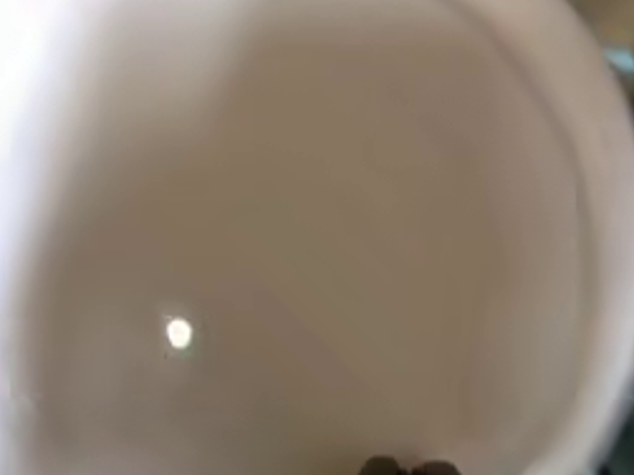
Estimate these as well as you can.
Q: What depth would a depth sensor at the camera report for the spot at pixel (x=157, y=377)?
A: 102 millimetres.
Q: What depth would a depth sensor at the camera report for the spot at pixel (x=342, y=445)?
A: 101 millimetres.
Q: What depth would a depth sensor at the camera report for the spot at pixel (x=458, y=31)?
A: 90 millimetres.
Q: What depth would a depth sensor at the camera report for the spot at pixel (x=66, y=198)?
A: 99 millimetres.
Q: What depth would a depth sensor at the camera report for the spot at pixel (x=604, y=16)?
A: 172 millimetres.
